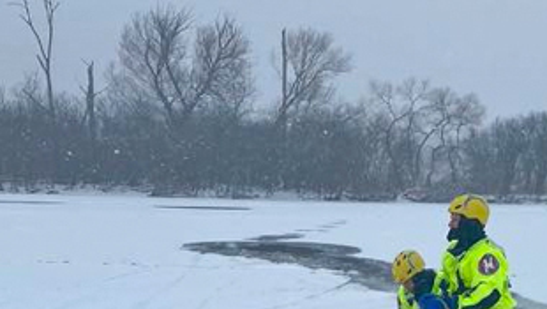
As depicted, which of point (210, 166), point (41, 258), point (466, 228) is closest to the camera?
point (466, 228)

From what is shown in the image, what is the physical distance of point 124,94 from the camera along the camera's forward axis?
2635 inches

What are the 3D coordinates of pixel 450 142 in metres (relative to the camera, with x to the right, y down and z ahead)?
(15.03, -1.07, 73.01)

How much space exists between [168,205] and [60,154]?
15324mm

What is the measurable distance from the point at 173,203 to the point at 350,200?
14995 mm

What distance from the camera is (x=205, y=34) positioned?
6444cm

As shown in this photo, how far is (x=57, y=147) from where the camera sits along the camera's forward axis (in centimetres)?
5556

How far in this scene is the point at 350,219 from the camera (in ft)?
115

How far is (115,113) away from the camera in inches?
2495

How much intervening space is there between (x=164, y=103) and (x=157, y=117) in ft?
5.08

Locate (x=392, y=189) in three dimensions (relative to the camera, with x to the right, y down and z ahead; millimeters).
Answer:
(8369, 2466, 60701)

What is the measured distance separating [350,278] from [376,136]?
47.9 meters

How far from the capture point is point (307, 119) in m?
59.4

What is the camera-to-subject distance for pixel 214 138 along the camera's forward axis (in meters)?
55.9

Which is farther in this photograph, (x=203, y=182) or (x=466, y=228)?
(x=203, y=182)

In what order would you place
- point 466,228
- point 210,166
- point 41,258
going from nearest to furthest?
1. point 466,228
2. point 41,258
3. point 210,166

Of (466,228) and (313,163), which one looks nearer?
(466,228)

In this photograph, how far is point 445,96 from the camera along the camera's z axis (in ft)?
244

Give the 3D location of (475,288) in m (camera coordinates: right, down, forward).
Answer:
(1.45, 0.96, 6.13)

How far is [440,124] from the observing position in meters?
73.7

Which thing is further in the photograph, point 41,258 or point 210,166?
point 210,166

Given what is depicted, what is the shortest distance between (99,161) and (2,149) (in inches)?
225

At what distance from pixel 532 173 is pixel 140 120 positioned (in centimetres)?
3086
